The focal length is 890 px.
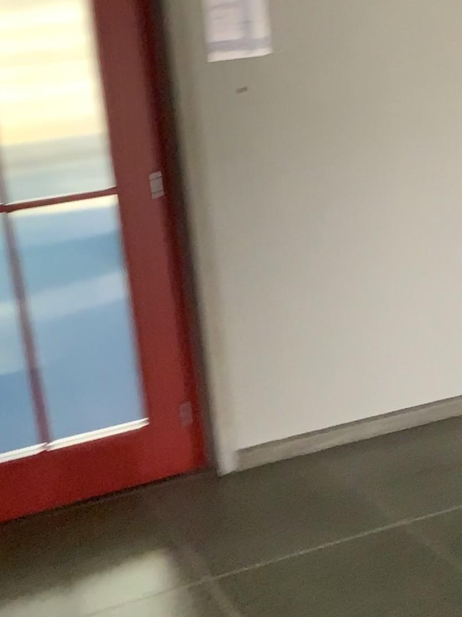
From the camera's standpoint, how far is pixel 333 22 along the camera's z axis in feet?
10.5

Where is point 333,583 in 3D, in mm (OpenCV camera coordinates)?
(297, 794, 2584)

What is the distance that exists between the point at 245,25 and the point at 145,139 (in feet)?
1.70

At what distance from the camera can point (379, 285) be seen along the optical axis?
349cm

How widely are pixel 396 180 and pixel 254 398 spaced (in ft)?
3.27

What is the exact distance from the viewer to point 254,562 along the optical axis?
107 inches

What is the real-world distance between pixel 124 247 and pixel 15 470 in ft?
2.86

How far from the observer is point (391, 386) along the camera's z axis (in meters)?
3.61

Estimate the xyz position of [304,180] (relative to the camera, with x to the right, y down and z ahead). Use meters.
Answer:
(0.27, -0.47, 3.28)

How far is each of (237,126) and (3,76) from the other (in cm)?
82

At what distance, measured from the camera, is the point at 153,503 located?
10.4 feet

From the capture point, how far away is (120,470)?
10.8 ft

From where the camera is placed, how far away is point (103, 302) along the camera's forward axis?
315cm

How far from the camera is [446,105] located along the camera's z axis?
344 centimetres

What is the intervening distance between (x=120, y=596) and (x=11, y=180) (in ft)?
4.51

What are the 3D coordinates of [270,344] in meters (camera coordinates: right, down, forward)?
(0.15, 0.14, 3.36)

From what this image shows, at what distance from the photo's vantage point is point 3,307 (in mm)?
3012
